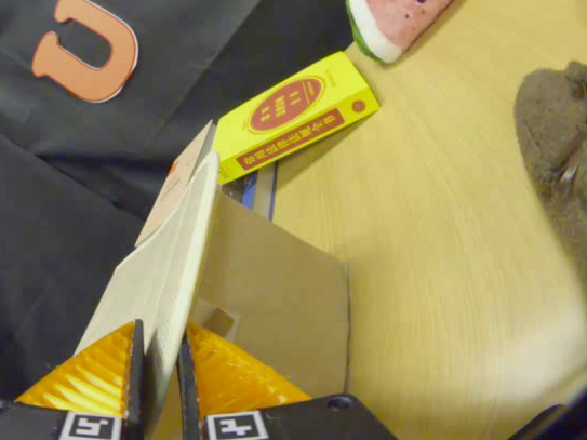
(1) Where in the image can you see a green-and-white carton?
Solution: no green-and-white carton visible
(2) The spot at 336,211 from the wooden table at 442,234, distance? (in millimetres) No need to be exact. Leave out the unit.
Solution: 167
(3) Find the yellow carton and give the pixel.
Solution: 296,115
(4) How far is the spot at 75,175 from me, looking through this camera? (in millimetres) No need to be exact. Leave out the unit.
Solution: 907
